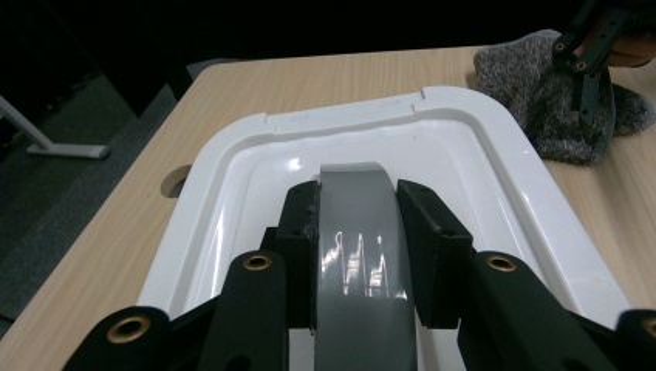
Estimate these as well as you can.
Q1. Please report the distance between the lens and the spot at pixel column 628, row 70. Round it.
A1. I'd estimate 36 cm.

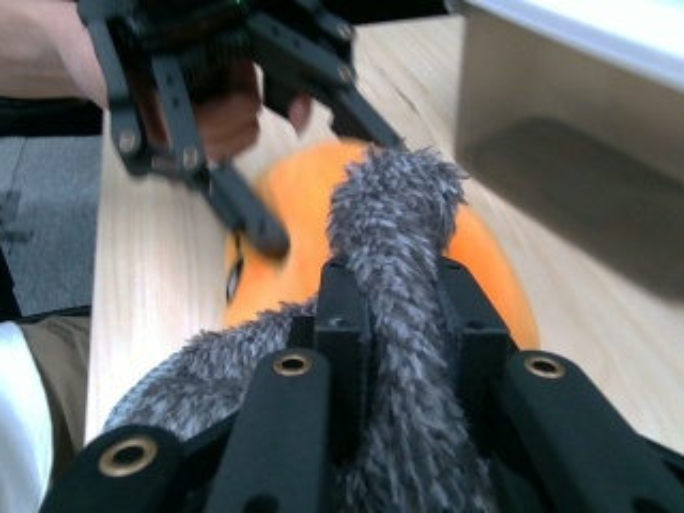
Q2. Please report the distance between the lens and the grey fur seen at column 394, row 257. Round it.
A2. I'd estimate 9 cm.

